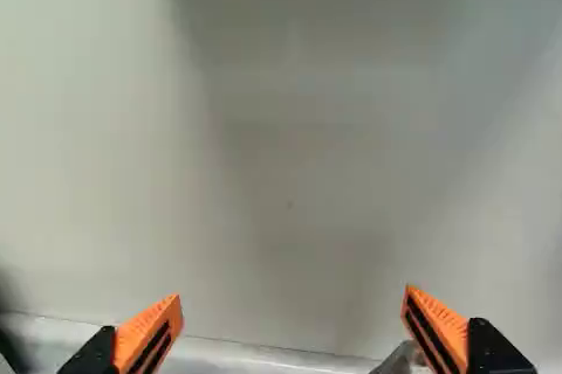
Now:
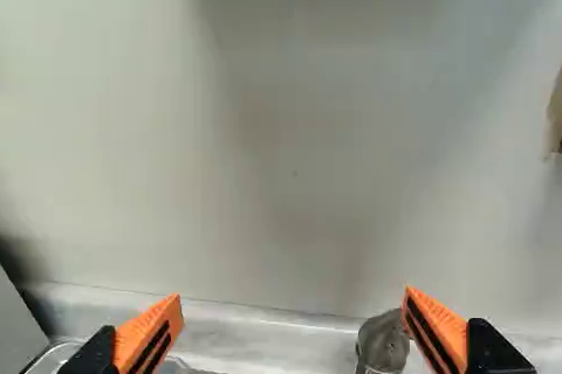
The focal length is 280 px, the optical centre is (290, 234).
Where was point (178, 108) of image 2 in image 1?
[160, 129]
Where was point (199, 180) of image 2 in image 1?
[183, 208]
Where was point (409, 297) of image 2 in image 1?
on the gripper
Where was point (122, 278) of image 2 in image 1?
[99, 311]
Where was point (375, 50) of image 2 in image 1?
[380, 69]
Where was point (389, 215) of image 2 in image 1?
[395, 248]
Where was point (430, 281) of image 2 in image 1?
hidden
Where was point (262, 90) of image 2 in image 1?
[254, 111]
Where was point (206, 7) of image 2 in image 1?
[190, 19]
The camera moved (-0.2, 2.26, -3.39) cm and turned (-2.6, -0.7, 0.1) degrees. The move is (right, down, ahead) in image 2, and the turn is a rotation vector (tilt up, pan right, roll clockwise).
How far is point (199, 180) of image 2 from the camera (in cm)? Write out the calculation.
Same point in image 1: (183, 208)
Lens distortion: small
Without the rotation = (183, 208) rotated by (2.6, 0.7, -0.1) degrees = (186, 195)
Disparity in y = 195 - 180 = 15 px
Pixels from centre = 195 - 234 = -39 px
Depth = (focal length * move down - pixels from centre * move ahead) / disparity = (280 * 2.26 - (-39) * (-3.39)) / 15 = (632.8 - 132.21) / 15 = 500.59 / 15 = 33.4 cm
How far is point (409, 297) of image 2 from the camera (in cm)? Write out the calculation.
Same point in image 1: it moves with the camera, so can't triangulate
Depth ~ 17.1 cm
